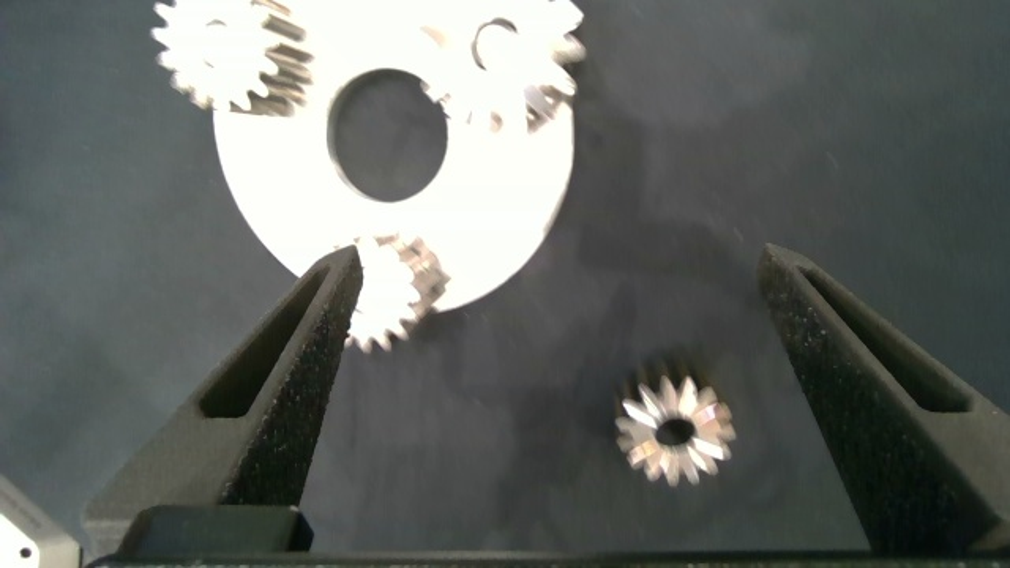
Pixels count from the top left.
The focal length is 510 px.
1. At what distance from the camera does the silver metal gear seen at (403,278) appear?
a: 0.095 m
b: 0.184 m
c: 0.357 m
b: 0.184 m
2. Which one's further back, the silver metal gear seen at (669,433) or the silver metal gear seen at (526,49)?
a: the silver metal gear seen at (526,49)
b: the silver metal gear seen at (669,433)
b: the silver metal gear seen at (669,433)
